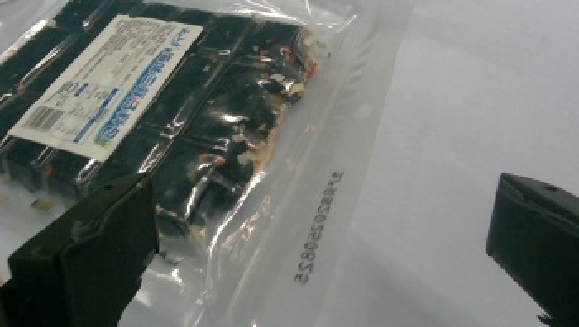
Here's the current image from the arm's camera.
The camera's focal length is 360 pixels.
How far is the spot at pixel (343, 68) from me, looking through this camera?
The camera sees the spot at pixel (343, 68) at a depth of 200 mm.
Looking at this photo, is the spot at pixel (531, 273) or the spot at pixel (444, 93) farther from where the picture was taken?
When the spot at pixel (531, 273) and the spot at pixel (444, 93) are compared by camera distance, the farther is the spot at pixel (444, 93).
Tell me the distance from the camera to the spot at pixel (358, 199).
The camera is separated from the spot at pixel (358, 199) by 157 mm.
please estimate depth for the spot at pixel (502, 248)
The camera's distance to the spot at pixel (502, 248) comes out to 85 mm.
Who's closer to the camera, the spot at pixel (91, 304) or the spot at pixel (14, 235)?
Of the spot at pixel (91, 304) and the spot at pixel (14, 235), nearest the camera position is the spot at pixel (91, 304).
Between the spot at pixel (444, 93) and the spot at pixel (358, 199), how far is it?
A straight line from the spot at pixel (358, 199) to the spot at pixel (444, 93) would be 76 mm long.
